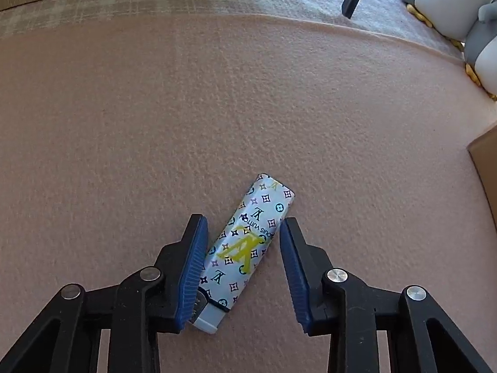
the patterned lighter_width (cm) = 2.2
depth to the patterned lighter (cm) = 11.4
